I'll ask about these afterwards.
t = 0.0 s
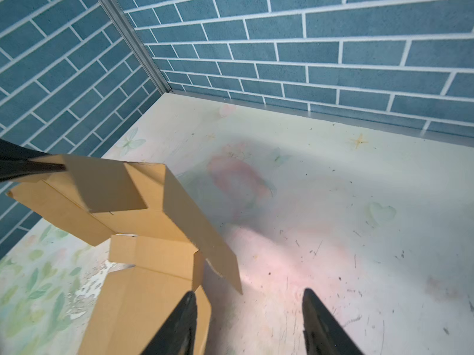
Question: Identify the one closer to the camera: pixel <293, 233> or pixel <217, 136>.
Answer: pixel <293, 233>

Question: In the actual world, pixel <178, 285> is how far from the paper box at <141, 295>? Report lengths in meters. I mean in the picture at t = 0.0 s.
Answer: 0.064

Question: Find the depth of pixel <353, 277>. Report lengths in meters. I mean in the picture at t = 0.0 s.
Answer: 0.255

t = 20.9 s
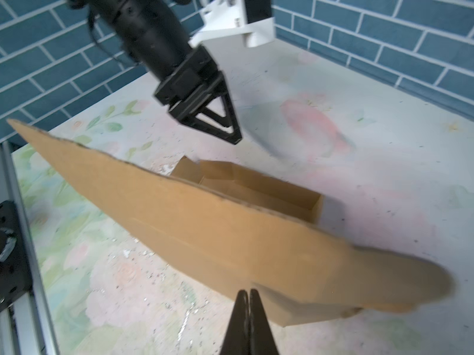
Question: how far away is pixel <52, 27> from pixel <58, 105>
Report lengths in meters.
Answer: 0.168

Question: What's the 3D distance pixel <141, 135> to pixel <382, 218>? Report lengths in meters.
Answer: 0.490

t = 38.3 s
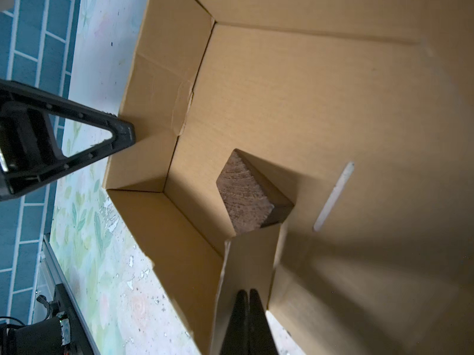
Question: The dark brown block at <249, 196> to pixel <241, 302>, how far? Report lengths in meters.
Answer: 0.051

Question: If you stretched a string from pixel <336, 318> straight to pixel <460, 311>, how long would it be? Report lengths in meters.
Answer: 0.048

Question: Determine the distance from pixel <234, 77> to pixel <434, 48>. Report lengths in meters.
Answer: 0.111

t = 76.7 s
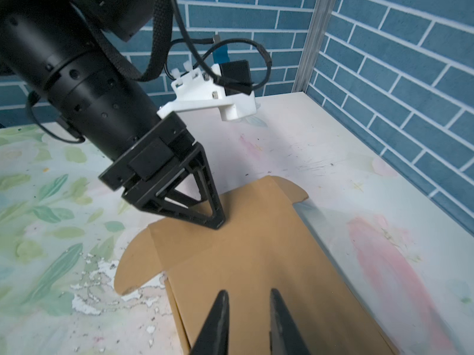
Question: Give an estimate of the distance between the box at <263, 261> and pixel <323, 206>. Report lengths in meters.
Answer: 0.180

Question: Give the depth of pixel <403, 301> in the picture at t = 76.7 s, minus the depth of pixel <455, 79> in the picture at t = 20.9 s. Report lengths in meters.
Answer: -0.130

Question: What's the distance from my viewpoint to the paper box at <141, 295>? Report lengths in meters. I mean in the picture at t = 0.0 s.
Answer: 0.290

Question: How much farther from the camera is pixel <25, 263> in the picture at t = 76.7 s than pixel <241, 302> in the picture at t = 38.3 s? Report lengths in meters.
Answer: 0.153

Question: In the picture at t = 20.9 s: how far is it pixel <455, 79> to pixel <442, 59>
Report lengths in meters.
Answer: 0.044

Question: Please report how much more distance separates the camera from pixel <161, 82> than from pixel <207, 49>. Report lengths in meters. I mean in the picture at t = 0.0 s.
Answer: 0.230

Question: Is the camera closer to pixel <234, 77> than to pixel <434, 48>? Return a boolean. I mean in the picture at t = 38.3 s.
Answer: false

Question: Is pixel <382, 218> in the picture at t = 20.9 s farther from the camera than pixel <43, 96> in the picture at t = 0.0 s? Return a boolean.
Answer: false

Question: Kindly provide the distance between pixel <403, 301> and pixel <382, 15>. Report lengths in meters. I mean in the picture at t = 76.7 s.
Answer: 0.493

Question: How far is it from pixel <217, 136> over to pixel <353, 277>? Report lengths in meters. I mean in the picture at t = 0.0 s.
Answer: 0.393

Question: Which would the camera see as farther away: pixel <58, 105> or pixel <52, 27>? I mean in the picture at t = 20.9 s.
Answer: pixel <58, 105>

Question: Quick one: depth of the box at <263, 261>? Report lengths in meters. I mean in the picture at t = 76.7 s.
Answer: 0.192

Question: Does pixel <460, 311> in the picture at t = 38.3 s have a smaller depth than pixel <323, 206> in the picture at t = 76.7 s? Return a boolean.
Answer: true

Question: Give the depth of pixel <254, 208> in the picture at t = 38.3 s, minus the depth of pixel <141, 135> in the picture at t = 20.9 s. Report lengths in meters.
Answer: -0.354

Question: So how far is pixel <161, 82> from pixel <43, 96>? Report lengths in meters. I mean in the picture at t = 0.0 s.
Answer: 0.333

